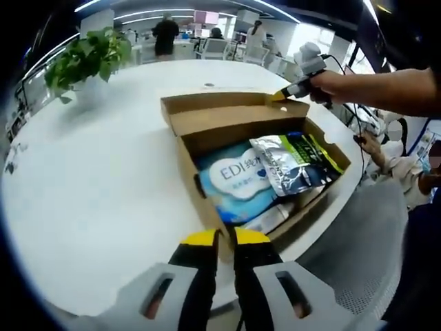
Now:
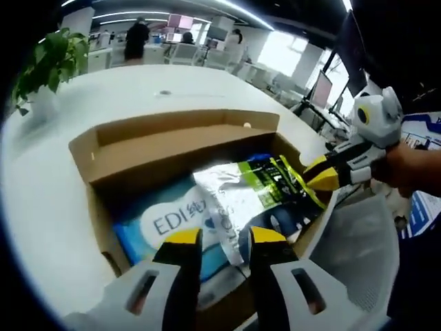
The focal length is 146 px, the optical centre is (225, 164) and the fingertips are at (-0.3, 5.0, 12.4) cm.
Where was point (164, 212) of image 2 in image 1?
[228, 164]
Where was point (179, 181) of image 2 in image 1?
[238, 145]
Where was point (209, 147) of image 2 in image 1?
[258, 122]
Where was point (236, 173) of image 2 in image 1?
[277, 142]
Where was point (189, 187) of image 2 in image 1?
[246, 148]
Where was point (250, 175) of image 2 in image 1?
[287, 144]
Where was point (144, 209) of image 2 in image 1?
[212, 161]
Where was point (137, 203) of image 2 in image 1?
[207, 158]
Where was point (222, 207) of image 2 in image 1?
[269, 161]
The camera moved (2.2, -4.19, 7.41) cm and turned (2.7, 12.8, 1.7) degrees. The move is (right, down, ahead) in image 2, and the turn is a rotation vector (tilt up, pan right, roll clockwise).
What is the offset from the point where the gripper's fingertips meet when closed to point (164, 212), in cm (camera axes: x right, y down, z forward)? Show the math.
Same point in image 1: (228, 164)
Lens distortion: too large to triangulate
Depth ~ 14.4 cm
Right of the camera ~ -6.8 cm
Down from the camera ~ 5.3 cm
From the fingertips = (right, down, depth) - fingertips = (-6.8, 5.3, 14.4) - (-0.3, 5.0, 12.4) = (-6.5, 0.3, 2.0) cm
Would the fingertips close on that exact spot? no
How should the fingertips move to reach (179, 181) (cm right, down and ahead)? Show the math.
Same point in image 1: (238, 145)
Lens distortion: small
With the camera's turn undone = (238, 145) rotated by (-2.7, -12.8, -1.7) degrees = (205, 152)
Disparity in y = 152 - 181 = -29 px
Pixels from centre = 152 - 164 = -12 px
Depth = (focal length * move down - pixels from centre * move ahead) / disparity = (146 * (-4.19) - (-12) * 7.41) / (-29) = (-611.74 - (-88.92)) / (-29) = -522.82 / (-29) = 18.0 cm
Right of the camera ~ -6.0 cm
Down from the camera ~ 2.2 cm
From the fingertips = (right, down, depth) - fingertips = (-6.0, 2.2, 18.0) - (-0.3, 5.0, 12.4) = (-5.7, -2.8, 5.6) cm
Would the fingertips close on that exact spot? no
